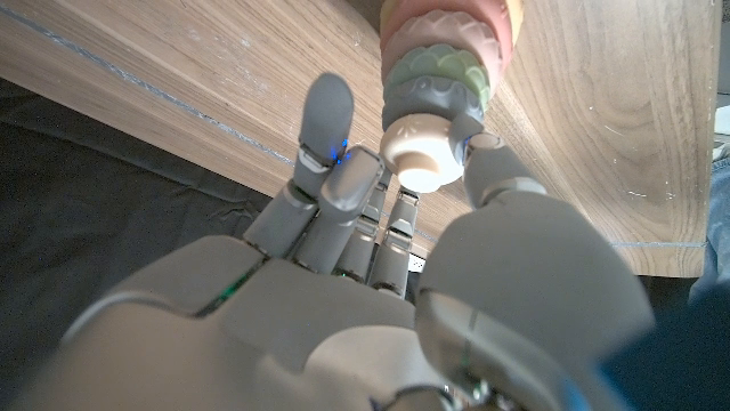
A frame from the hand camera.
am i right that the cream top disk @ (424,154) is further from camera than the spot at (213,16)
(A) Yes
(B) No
B
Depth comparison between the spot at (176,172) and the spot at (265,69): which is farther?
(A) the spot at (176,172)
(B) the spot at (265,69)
A
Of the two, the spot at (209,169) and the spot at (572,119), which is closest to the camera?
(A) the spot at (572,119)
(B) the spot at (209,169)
A
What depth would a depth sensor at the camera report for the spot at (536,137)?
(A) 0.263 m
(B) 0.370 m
A
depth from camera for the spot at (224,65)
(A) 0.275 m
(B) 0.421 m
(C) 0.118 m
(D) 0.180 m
A
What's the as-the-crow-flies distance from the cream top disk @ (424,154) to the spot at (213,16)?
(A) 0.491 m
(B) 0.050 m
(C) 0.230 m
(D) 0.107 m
C
